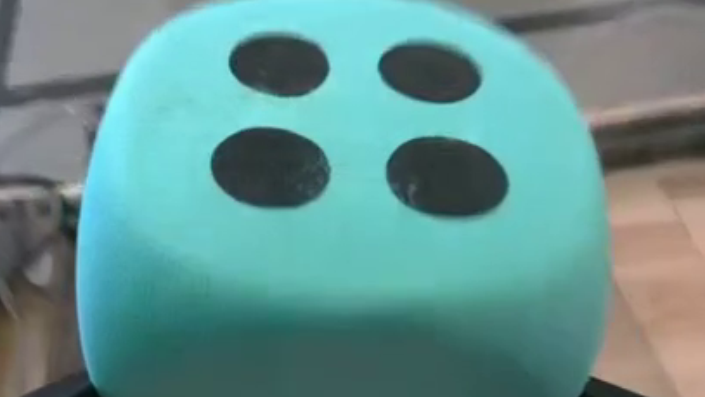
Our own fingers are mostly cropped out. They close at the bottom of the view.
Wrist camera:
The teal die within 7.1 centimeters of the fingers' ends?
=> yes
